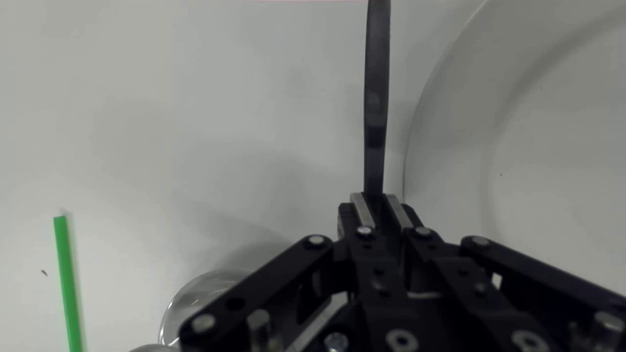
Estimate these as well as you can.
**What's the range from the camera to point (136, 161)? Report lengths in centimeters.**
25.5 centimeters

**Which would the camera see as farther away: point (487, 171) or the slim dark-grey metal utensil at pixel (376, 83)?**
Point (487, 171)

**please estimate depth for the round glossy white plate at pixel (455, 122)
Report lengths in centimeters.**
17.8 centimeters

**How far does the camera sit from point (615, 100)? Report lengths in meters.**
0.166 meters

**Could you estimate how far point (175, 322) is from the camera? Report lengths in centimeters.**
24.9 centimeters

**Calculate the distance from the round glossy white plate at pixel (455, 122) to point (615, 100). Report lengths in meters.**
0.076 meters

